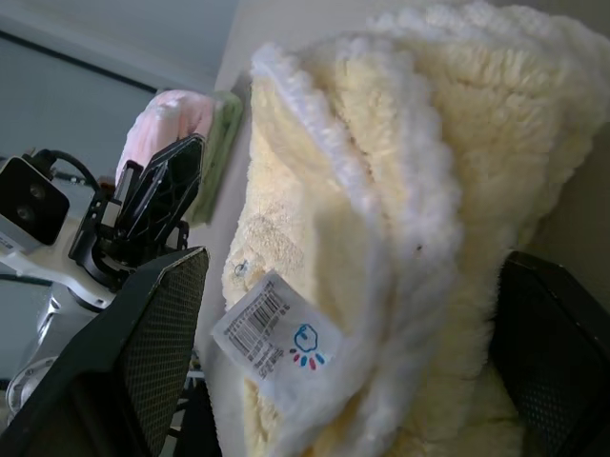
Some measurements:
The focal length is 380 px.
Question: Let me know the depth of the small white label at (276, 329).
Answer: 7.8 cm

Question: Which is farther away in this picture, the spot at (256, 317) or the spot at (14, 233)?
Answer: the spot at (14, 233)

Question: Measure how far the small white label at (276, 329) and the spot at (264, 314) are from each other.
Answer: 0.5 cm

Question: Judging from the image, how far is the spot at (539, 206) from the spot at (161, 319)?
Answer: 7.9 cm

Question: What is the distance between the spot at (256, 317) and the spot at (382, 295), measured point to point?
Answer: 2.8 cm

Question: For the log: distance between the spot at (14, 233) and the spot at (285, 331)?
Answer: 18.8 cm

